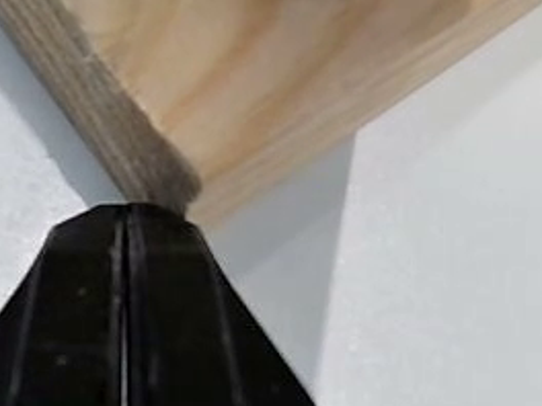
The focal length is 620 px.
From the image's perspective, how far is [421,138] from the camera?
12.4 centimetres

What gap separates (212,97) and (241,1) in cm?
1.8

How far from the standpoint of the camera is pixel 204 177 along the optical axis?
80 millimetres

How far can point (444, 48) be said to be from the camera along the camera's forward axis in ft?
0.375

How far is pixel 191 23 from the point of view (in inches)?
3.48

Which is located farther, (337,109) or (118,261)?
(337,109)

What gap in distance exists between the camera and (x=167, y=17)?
3.44 inches

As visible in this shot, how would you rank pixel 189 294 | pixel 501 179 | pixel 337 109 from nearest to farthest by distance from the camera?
pixel 189 294 < pixel 337 109 < pixel 501 179

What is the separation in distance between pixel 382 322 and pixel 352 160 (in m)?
0.029

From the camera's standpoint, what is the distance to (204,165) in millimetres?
81

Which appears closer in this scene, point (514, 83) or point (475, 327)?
point (475, 327)

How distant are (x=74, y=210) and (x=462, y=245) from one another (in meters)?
0.067

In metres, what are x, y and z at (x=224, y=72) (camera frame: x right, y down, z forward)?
(-0.007, -0.018, 0.087)

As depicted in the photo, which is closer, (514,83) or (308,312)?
(308,312)

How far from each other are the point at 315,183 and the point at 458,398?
0.040 meters

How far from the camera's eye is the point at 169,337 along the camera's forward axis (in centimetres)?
6.4

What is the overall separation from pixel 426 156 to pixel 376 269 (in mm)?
25

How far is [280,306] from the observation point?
0.101 m

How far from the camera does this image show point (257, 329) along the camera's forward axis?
68mm

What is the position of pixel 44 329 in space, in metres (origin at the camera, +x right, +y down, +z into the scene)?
(-0.024, 0.013, 0.062)

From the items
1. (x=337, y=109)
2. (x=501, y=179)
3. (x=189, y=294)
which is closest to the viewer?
(x=189, y=294)

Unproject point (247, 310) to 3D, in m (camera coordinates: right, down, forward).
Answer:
(-0.003, 0.012, 0.071)
